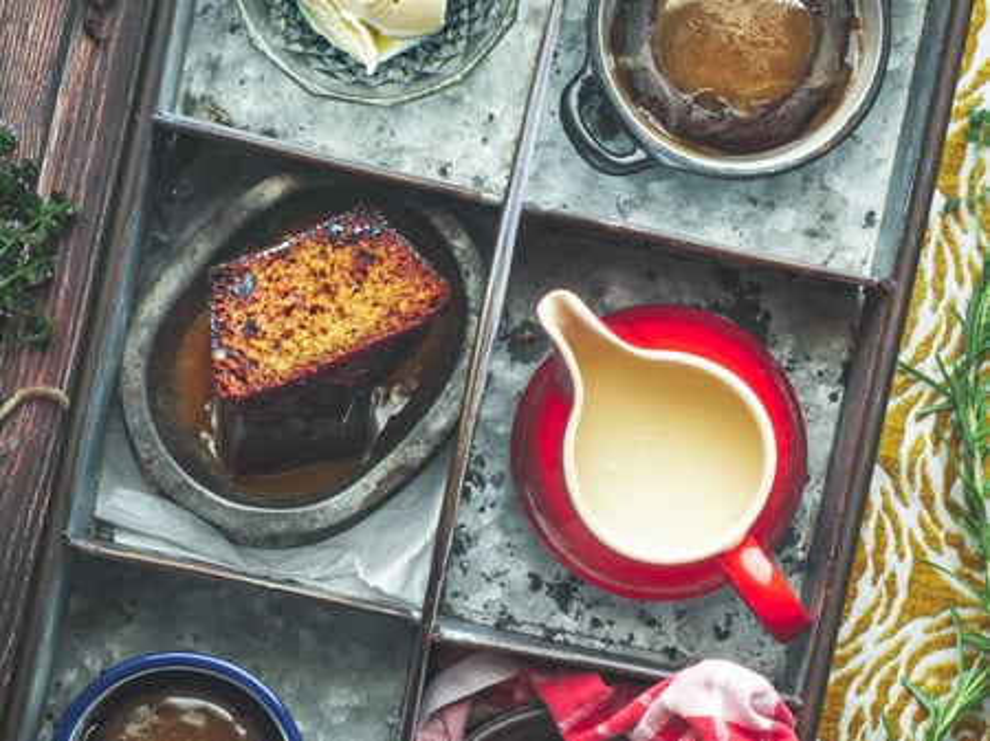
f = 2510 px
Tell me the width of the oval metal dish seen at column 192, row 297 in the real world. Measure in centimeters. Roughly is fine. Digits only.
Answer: 12
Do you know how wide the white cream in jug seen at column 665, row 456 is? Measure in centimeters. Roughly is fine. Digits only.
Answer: 7
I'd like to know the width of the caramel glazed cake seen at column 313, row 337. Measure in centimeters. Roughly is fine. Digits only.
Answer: 7
